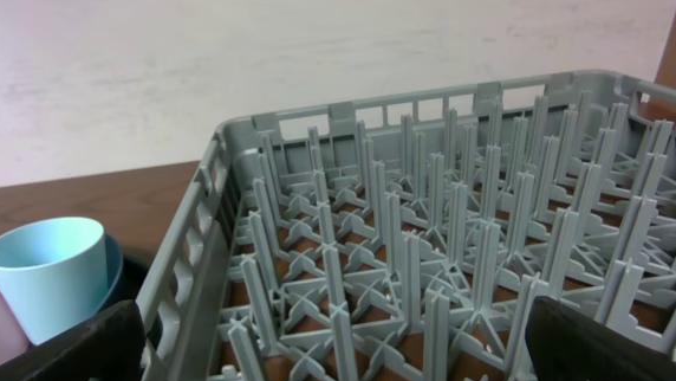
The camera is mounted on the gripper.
extra depth of the point at (266, 64) over the point at (673, 328): 12 inches
excess range of the point at (448, 254) relative to the point at (566, 244): 3 inches
measured depth of the point at (124, 114): 22 inches
real distance the point at (566, 244) to the point at (420, 143): 8 inches
the point at (673, 328) / the point at (266, 64) distance: 20 inches
depth reading for the point at (421, 191): 18 inches
the point at (420, 143) distance from viewpoint: 18 inches
